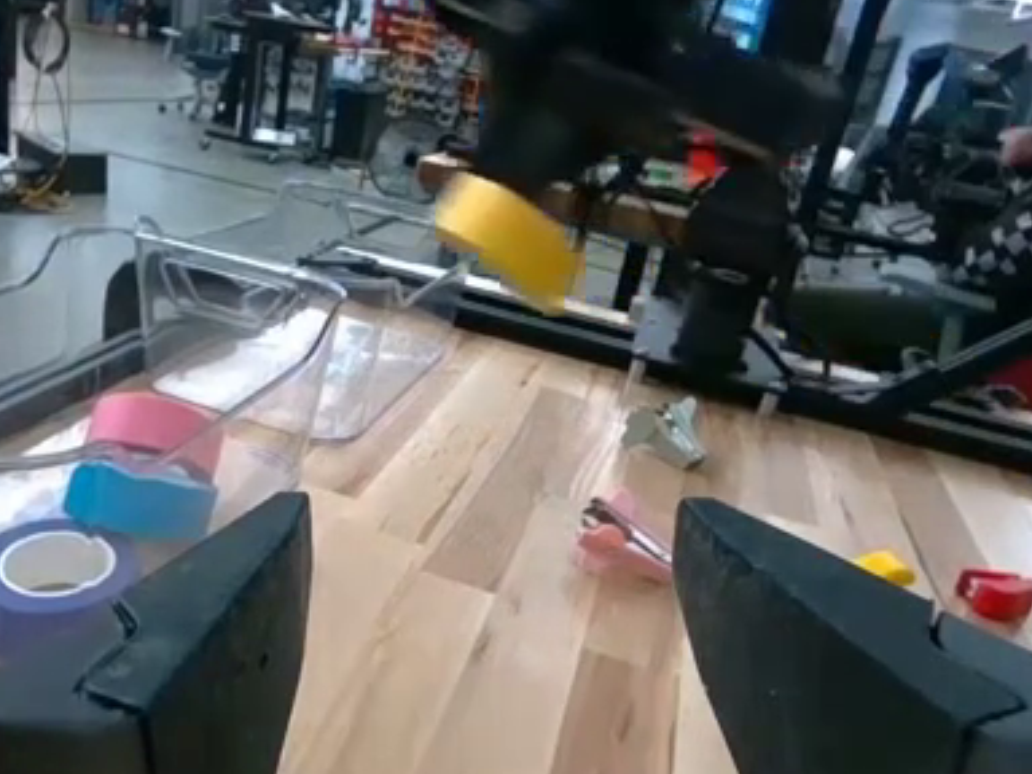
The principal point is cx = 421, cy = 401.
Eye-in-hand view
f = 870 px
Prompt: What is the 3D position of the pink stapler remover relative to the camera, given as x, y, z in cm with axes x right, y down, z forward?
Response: (10.5, 7.9, 46.0)

